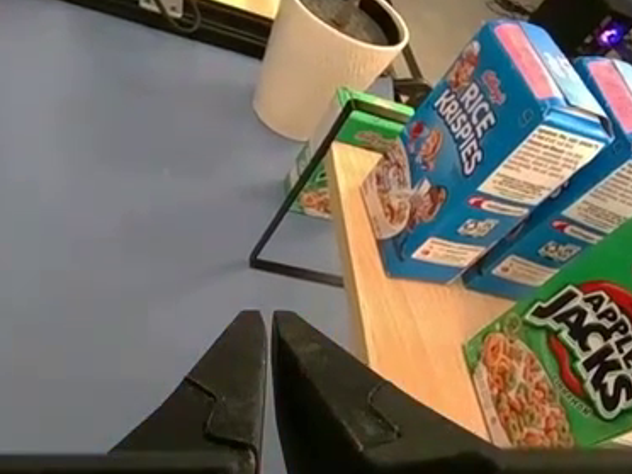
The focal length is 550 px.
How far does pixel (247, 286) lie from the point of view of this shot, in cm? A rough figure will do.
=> 47 centimetres
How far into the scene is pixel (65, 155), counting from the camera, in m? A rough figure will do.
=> 0.46 metres
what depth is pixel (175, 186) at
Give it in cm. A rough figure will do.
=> 50 centimetres
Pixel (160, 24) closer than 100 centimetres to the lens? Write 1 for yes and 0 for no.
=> 1
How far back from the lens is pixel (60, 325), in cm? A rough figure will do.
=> 37 centimetres
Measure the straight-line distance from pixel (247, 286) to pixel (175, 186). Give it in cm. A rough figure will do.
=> 12 centimetres
